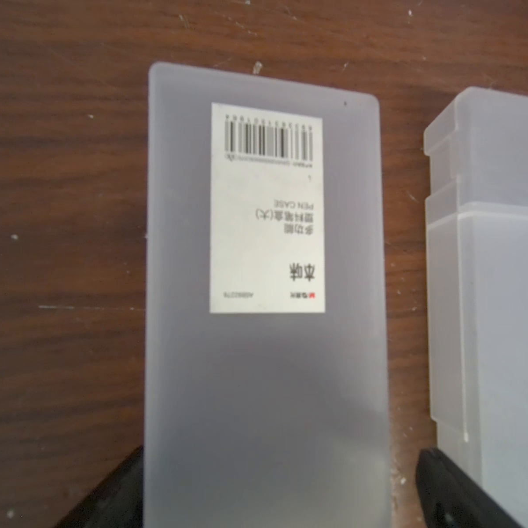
fingertips to the barcode near <265, 138>, forward component along the gripper's pointing direction only, in mm? Leave out the unit.
32

Lining up with the barcode near <265, 138> — what's the left/right and up/down move for the gripper, in mm? Leave out the unit. Use signs: + is left and up.
[+7, +84]

